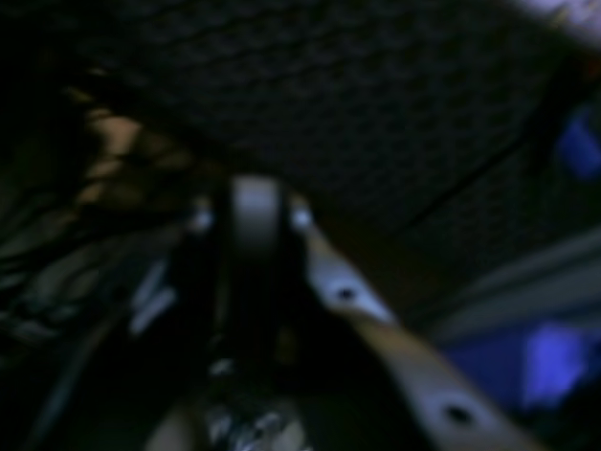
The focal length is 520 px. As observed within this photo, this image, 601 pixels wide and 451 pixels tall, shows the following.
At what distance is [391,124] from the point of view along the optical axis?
413mm

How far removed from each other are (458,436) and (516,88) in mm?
341

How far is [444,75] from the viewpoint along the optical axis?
1.210 feet

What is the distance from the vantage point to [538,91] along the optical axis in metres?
0.358

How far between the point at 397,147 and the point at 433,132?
0.104ft

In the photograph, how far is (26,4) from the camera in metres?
0.404

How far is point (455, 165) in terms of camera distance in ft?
1.399

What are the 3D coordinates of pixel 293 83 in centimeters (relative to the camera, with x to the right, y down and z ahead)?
(-0.7, -10.9, 41.0)

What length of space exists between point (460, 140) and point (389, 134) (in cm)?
5.2

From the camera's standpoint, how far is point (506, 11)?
0.325 metres

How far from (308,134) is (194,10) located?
134 mm

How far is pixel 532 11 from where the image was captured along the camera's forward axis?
12.77 inches

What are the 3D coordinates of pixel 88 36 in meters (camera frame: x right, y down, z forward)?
(-0.178, -0.158, 0.422)

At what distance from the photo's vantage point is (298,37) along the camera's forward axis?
377mm

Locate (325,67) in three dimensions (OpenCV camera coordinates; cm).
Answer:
(1.7, -11.4, 39.0)

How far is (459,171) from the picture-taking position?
43.0cm

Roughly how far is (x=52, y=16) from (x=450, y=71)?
31.2 cm
